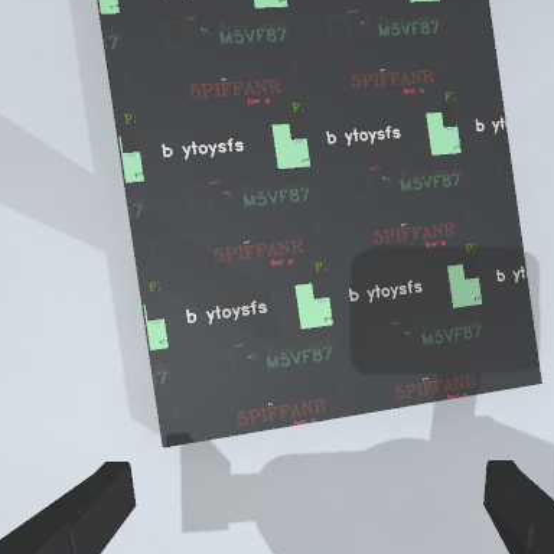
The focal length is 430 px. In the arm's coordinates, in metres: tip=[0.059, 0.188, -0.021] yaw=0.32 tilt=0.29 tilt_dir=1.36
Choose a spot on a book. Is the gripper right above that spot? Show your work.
Book: pixel (316, 204)
Where the gripper would land: (298, 443)
Error right in the image ≈ 0.007 m
Error up in the image ≈ 0.098 m
Image right, in the arm's axes = (cos(yaw), sin(yaw)) = (cos(0.32), sin(0.32)) = (0.949, 0.315)
Image up, in the arm's axes = (-sin(yaw), cos(yaw)) = (-0.315, 0.949)
Move = error right × image right + error up × image up = 0.007 × (0.949, 0.315) + 0.098 × (-0.315, 0.949) = (-0.024, 0.095) m
Target = tip + move = (0.059, 0.188) + (-0.024, 0.095) = (0.035, 0.283) m
Distance to move = √((-0.024)² + 0.095²) = 0.098 m
Lined up (within 0.02 m)? 0.098 ≥ 0.02, so no
